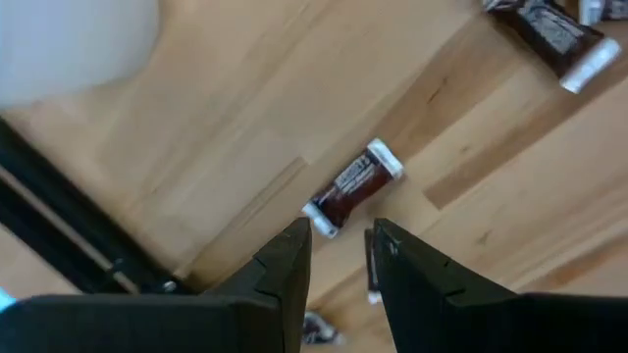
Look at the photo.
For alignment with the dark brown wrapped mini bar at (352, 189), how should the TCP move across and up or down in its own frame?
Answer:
Aligning the claw with the dark brown wrapped mini bar at (352, 189) in the gripper frame takes 1.6 cm right and 3.2 cm down.
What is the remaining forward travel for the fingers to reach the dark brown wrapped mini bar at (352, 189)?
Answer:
Counting only the direction the gripper points, the dark brown wrapped mini bar at (352, 189) is ahead of the jaw tips by 12.2 cm.
